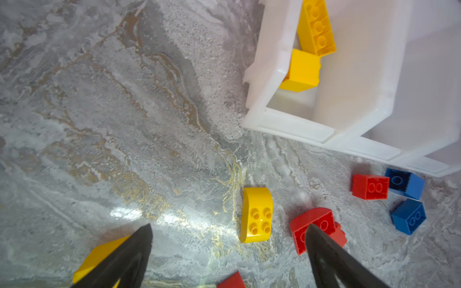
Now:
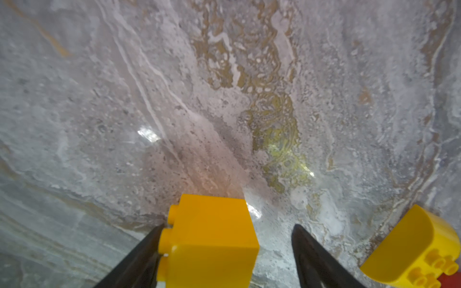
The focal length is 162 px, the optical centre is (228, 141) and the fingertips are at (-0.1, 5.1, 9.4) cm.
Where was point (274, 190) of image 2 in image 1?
[151, 219]
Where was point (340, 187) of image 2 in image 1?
[191, 200]
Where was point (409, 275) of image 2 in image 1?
[250, 229]
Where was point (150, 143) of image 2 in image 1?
[64, 228]
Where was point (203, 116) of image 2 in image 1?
[89, 201]
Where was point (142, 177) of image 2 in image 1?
[65, 249]
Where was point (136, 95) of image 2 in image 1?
[47, 208]
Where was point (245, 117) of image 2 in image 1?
[113, 191]
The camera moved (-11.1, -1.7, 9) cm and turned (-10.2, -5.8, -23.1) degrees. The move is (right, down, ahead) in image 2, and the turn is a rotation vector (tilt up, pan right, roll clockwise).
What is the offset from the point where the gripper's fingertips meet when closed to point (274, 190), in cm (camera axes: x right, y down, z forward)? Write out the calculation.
In image 1: (151, 219)
Lens distortion: small
Corrected for the turn = (151, 219) rotated by (10.2, 5.8, 23.1) degrees = (157, 155)
Shift in x = 157 − 274 = -117 px
Pixels from centre = 157 − 228 = -71 px
Depth = (focal length × move right − pixels from centre × move ahead) ÷ shift = (162 × (-11.1) − (-71) × 9) ÷ (-117) = (-1798.2 − (-639)) ÷ (-117) = -1159.2 ÷ (-117) = 9.9 cm
Right of the camera ≈ 2.8 cm
Down from the camera ≈ 2.8 cm
From the fingertips = (right, down, depth) − fingertips = (2.8, 2.8, 9.9) − (-0.1, 5.1, 9.4) = (2.9, -2.3, 0.5) cm
Is that point where the fingertips would close? maybe
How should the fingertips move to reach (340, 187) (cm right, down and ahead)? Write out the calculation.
In image 1: (191, 200)
Lens distortion: small
Corrected for the turn = (191, 200) rotated by (10.2, 5.8, 23.1) degrees = (195, 154)
Shift in x = 195 − 340 = -145 px
Pixels from centre = 195 − 228 = -33 px
Depth = (focal length × move right − pixels from centre × move ahead) ÷ shift = (162 × (-11.1) − (-33) × 9) ÷ (-145) = (-1798.2 − (-297)) ÷ (-145) = -1501.2 ÷ (-145) = 10.4 cm
Right of the camera = (x − centre x) × depth ÷ focal length = (340 − 228) × 10.4 ÷ 162 = 7.2 cm
Down from the camera = (y − centre y) × depth ÷ focal length = (187 − 141) × 10.4 ÷ 162 = 3.0 cm
From the fingertips = (right, down, depth) − fingertips = (7.2, 3.0, 10.4) − (-0.1, 5.1, 9.4) = (7.3, -2.1, 1.0) cm
Is that point where the fingertips would close? no
